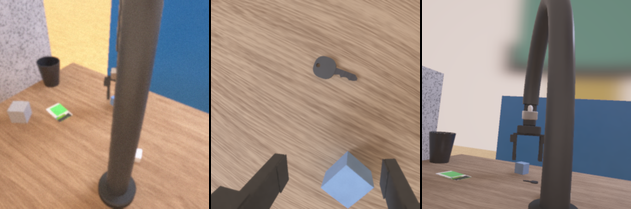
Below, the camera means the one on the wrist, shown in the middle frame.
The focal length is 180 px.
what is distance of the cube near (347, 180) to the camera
5.6 in
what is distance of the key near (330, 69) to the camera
6.5 in
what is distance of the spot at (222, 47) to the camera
7.5 in
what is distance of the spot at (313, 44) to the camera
6.6 in
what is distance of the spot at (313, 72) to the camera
6.6 in
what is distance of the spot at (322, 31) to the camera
6.5 in
